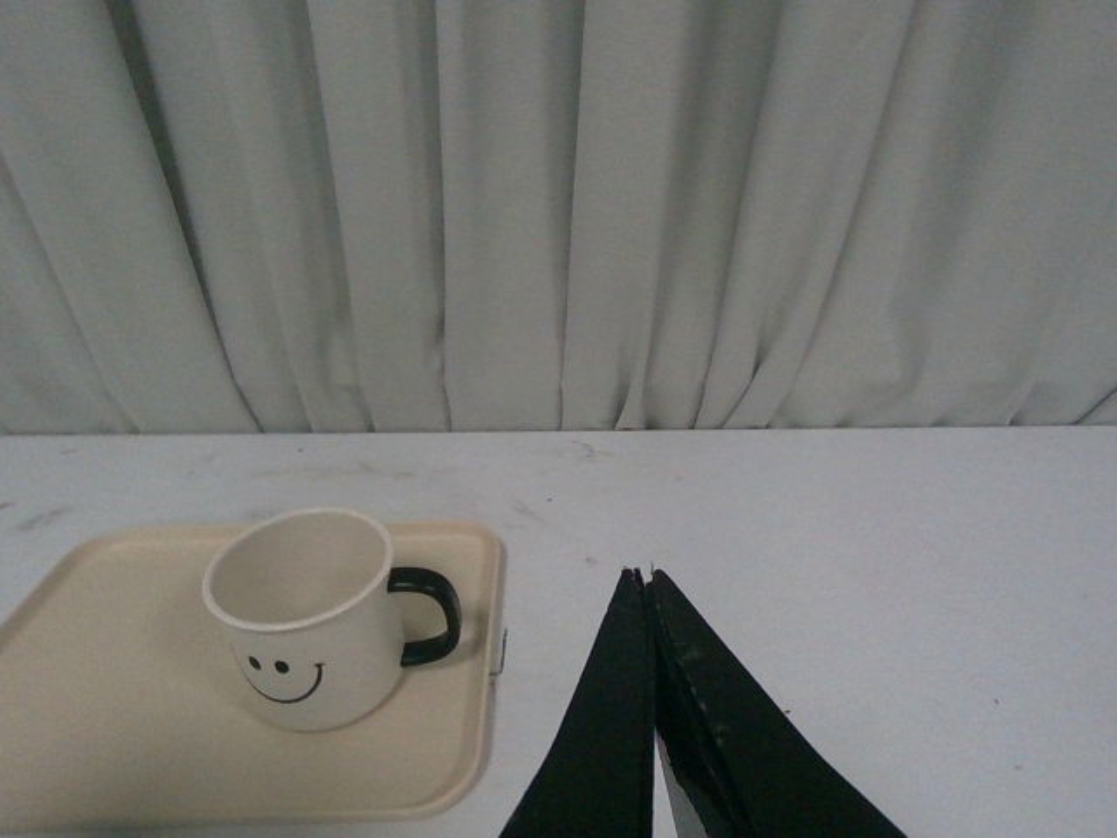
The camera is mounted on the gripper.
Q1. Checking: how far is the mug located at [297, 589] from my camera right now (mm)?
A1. 411 millimeters

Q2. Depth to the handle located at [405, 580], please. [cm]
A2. 35.9 centimeters

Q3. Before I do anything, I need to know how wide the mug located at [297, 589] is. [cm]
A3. 9.7 centimeters

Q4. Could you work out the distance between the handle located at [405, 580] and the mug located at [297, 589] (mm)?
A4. 94 millimeters

